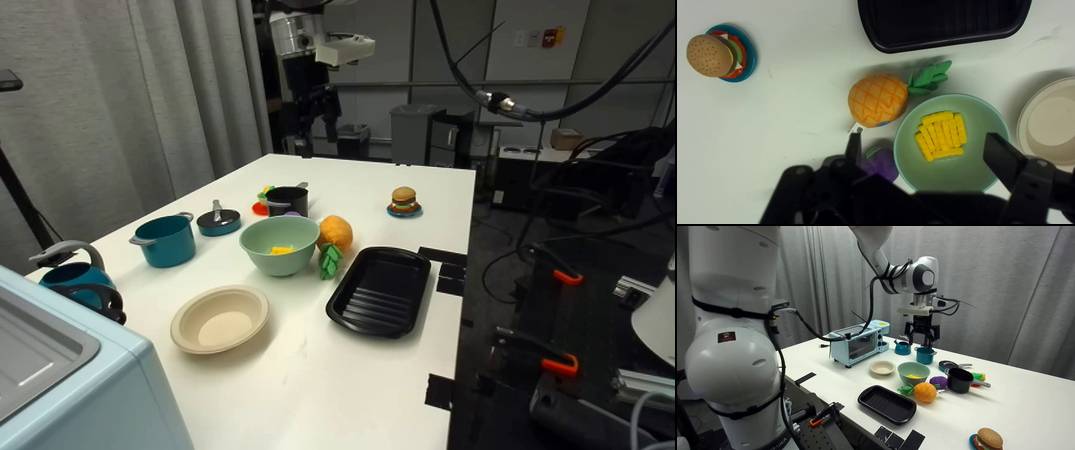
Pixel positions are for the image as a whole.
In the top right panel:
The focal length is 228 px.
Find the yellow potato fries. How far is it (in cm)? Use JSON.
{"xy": [941, 134], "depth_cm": 39.7}
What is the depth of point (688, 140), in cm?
46.2
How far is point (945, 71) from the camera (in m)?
0.362
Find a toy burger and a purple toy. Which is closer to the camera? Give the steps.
Toy burger: pixel (711, 55), depth ≈ 34.9 cm
Purple toy: pixel (882, 163), depth ≈ 38.5 cm
Compare the depths: 34.9 < 38.5
Answer: toy burger
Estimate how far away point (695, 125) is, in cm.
45.2
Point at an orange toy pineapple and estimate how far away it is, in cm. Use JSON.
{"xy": [877, 99], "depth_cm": 33.5}
